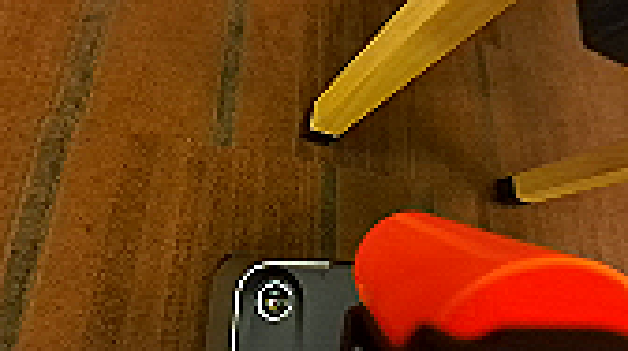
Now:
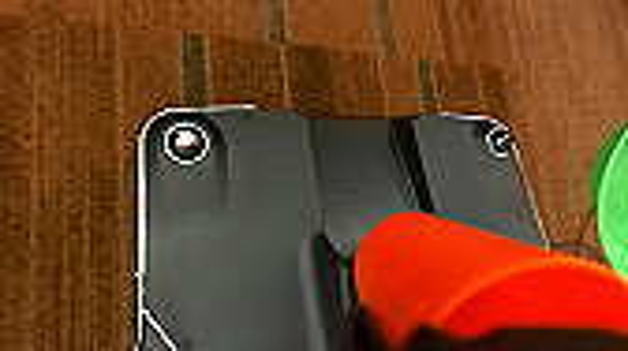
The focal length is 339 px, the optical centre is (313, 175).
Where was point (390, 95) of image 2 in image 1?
hidden
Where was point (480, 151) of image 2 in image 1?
hidden
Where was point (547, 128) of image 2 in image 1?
hidden
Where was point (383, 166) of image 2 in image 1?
hidden
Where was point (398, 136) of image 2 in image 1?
hidden
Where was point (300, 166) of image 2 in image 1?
hidden
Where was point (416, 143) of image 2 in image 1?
hidden
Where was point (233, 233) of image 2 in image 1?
out of view
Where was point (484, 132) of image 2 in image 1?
hidden
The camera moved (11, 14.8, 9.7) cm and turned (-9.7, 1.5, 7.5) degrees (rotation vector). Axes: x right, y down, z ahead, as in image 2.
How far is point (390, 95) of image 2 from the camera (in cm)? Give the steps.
Same point in image 1: hidden, so can't triangulate
Depth ≈ 93.0 cm
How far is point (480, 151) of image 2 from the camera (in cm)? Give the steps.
Same point in image 1: hidden, so can't triangulate
Depth ≈ 63.4 cm
